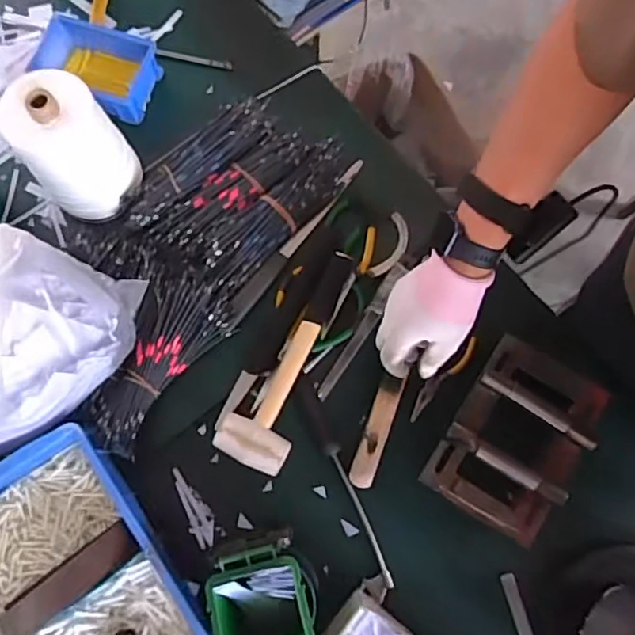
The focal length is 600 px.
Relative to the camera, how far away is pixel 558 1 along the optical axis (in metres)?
1.793

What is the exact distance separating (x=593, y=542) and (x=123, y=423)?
543 mm

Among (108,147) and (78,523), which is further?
(108,147)

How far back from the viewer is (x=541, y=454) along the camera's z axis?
714mm

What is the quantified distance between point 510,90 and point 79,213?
140.0cm

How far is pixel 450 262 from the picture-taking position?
0.540 metres

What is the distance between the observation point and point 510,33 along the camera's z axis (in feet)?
5.691

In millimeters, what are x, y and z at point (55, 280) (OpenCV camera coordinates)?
(-248, -35, 565)

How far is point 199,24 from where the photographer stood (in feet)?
2.746

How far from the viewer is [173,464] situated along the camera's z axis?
2.240ft

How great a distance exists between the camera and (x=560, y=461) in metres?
0.709

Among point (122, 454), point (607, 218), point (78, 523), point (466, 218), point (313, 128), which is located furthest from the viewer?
point (607, 218)

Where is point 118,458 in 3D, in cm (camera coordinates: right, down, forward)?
(-22.4, 15.8, 67.2)

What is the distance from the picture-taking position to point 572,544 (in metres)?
0.678

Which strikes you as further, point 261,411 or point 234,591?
point 261,411

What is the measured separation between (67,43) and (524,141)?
2.053 ft

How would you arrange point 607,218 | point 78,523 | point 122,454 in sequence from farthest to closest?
point 607,218
point 122,454
point 78,523

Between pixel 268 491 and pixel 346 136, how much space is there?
1.492ft

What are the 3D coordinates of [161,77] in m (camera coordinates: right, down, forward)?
(-0.209, -0.322, 0.801)

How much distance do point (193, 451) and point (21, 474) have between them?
0.177m

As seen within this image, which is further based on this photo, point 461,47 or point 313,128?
point 461,47

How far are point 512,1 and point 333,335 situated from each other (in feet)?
4.977

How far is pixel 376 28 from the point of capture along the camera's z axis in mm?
1767
